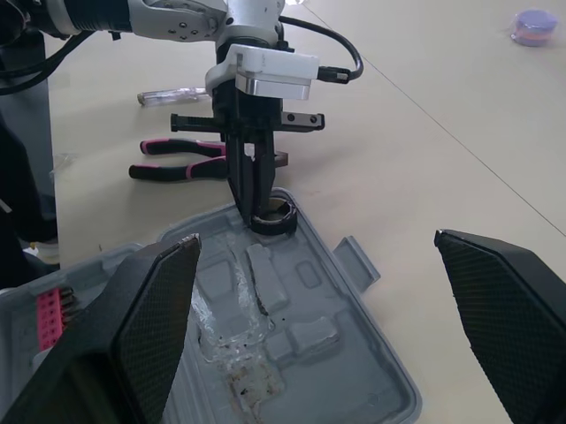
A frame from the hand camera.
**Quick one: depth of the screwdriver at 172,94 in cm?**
Approx. 42.3 centimeters.

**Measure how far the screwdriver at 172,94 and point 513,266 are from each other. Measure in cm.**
Approx. 42.6 centimeters.

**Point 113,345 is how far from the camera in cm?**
Approx. 5.5 centimeters.

